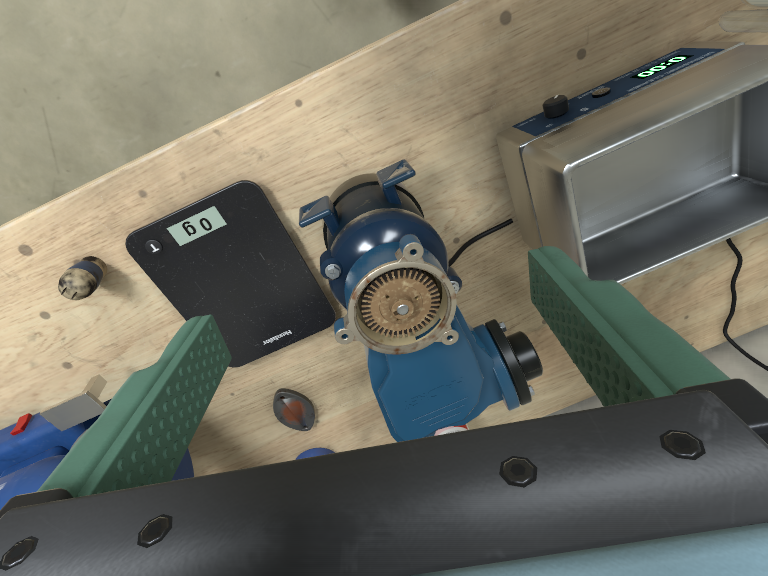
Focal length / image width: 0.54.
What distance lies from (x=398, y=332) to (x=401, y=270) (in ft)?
0.192

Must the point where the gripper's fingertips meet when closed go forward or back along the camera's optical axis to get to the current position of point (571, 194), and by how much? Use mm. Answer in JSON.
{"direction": "forward", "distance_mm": 223}

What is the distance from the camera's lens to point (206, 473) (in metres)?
0.704

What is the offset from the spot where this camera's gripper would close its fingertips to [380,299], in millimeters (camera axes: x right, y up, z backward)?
(2, -3, -198)

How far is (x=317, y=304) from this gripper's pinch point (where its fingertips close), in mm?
412

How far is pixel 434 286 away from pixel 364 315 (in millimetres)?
63

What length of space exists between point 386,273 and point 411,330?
6.4 centimetres

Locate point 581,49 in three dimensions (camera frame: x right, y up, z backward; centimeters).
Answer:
(21.6, 26.1, -46.9)

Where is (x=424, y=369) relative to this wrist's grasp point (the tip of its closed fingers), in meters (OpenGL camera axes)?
(0.041, -0.068, -0.239)

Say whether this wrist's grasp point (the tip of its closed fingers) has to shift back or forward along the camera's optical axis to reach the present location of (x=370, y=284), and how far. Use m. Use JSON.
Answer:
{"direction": "forward", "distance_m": 0.191}

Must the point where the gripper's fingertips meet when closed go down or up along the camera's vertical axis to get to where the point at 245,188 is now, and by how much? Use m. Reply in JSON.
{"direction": "up", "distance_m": 0.116}

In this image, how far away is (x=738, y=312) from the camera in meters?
0.710

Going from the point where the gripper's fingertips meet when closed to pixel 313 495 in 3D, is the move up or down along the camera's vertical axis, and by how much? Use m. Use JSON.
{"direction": "down", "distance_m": 0.022}

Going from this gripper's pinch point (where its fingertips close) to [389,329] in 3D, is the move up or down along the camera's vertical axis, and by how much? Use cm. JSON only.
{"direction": "down", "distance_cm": 2.9}

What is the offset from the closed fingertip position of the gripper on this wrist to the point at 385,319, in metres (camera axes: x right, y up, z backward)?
(0.006, -0.020, -0.209)

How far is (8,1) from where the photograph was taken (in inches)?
41.64

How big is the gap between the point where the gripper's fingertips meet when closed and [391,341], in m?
0.226

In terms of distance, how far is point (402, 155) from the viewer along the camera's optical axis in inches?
19.52

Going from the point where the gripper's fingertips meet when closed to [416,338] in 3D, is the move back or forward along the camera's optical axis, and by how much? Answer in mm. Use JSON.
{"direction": "forward", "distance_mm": 231}

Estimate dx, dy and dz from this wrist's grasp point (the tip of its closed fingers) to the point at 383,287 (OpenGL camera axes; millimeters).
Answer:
(4, 7, -193)
